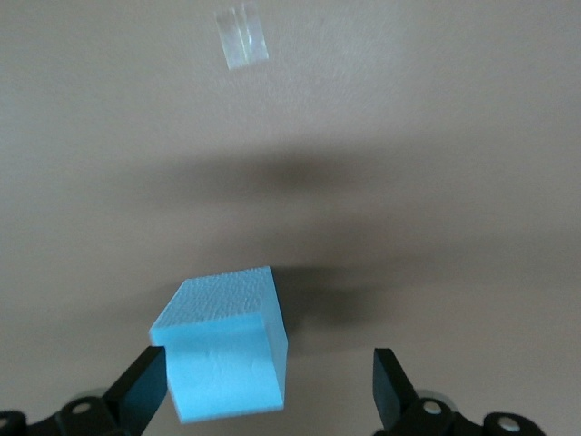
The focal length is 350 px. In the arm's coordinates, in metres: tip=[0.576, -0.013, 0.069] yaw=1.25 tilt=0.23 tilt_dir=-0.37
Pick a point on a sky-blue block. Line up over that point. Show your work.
Sky-blue block: pixel (219, 329)
Where the gripper would land: (271, 352)
Offset right in the picture ≈ -0.024 m
Offset up in the picture ≈ 0.013 m
Picture right, in the arm's axes = (cos(yaw), sin(yaw)) = (cos(1.25), sin(1.25)) = (0.315, 0.949)
Picture up, in the arm's axes = (-sin(yaw), cos(yaw)) = (-0.949, 0.315)
Move = offset right * picture right + offset up * picture up = -0.024 * (0.315, 0.949) + 0.013 * (-0.949, 0.315) = (-0.020, -0.019) m
New position = tip + move = (0.576, -0.013) + (-0.020, -0.019) = (0.556, -0.032) m
Length of the move = sqrt((-0.020)^2 + (-0.019)^2) = 0.028 m
Already lined up (within 0.02 m)? 0.028 >= 0.02, so no
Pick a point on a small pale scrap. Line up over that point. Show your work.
Small pale scrap: pixel (239, 23)
Where the gripper would land: (271, 352)
Offset right in the picture ≈ -0.017 m
Offset up in the picture ≈ 0.151 m
Picture right, in the arm's axes = (cos(yaw), sin(yaw)) = (cos(1.25), sin(1.25)) = (0.315, 0.949)
Picture up, in the arm's axes = (-sin(yaw), cos(yaw)) = (-0.949, 0.315)
Move = offset right * picture right + offset up * picture up = -0.017 * (0.315, 0.949) + 0.151 * (-0.949, 0.315) = (-0.149, 0.031) m
New position = tip + move = (0.576, -0.013) + (-0.149, 0.031) = (0.427, 0.018) m
Length of the move = sqrt((-0.149)^2 + 0.031^2) = 0.152 m
Already lined up (within 0.02 m)? 0.152 >= 0.02, so no
